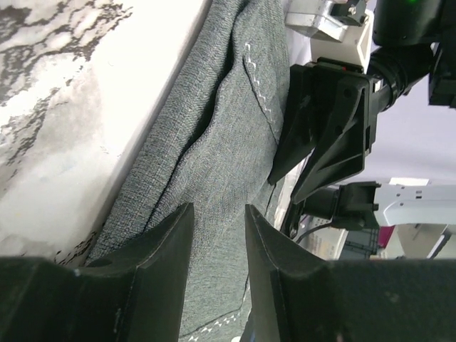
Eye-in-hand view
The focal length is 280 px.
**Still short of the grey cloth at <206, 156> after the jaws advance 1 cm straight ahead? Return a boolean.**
True

